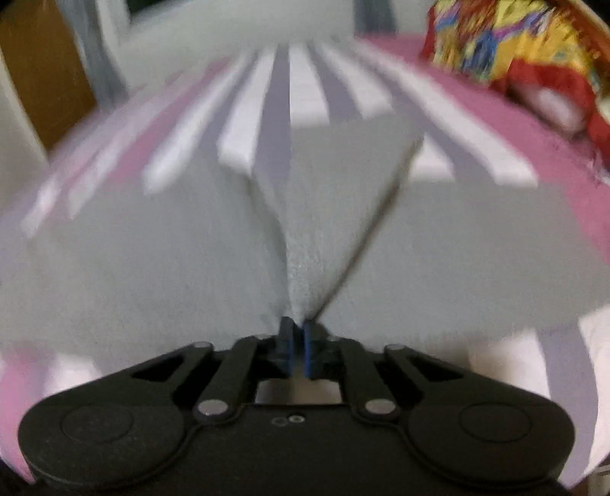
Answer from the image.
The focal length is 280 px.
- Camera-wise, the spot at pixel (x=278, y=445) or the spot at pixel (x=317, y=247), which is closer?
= spot at pixel (x=278, y=445)
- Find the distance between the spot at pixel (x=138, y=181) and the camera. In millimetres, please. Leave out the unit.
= 316
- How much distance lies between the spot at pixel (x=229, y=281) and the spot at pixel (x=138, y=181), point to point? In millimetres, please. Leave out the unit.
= 243
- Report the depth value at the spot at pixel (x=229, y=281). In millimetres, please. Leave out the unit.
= 181
